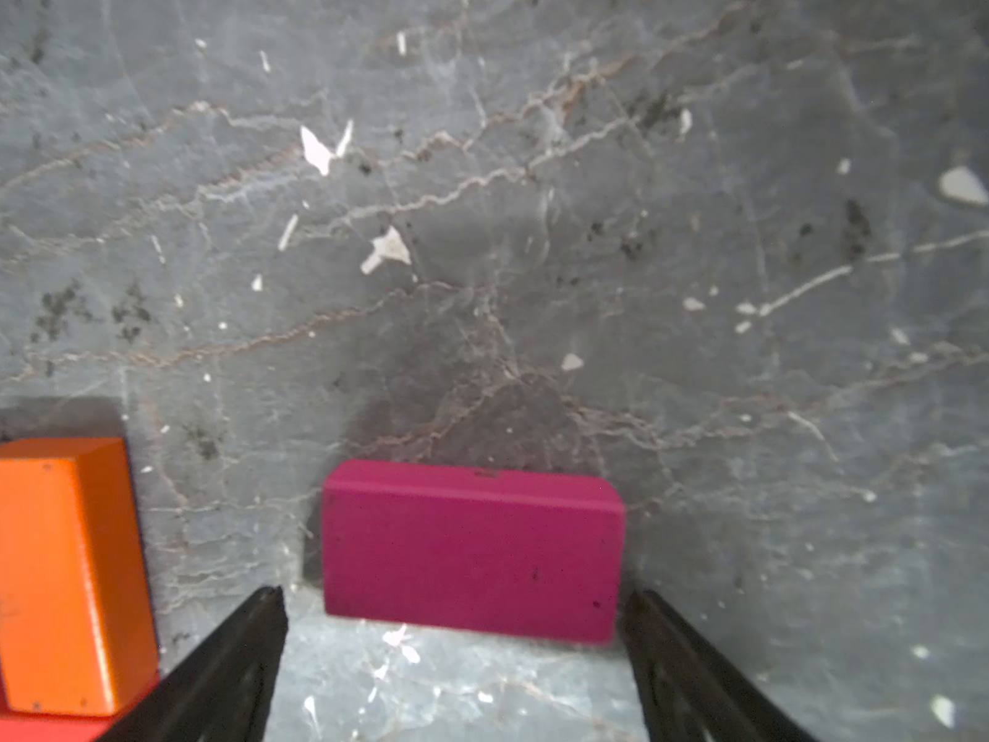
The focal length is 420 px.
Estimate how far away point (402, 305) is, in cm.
9.2
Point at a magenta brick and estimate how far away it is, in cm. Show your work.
Location: (481, 550)
Edges: (322, 535), (620, 562)
Span in pixels = √((620 − 322)² + (562 − 535)²) = 299 px
Physical span ≈ 5.9 cm
Distance from the camera = focal length × physical span / span in pixels = 420 × 5.9 / 299 = 8.3 cm
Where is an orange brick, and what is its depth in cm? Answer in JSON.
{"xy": [49, 496], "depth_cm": 9.2}
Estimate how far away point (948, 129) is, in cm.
7.7
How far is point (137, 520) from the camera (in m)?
0.107
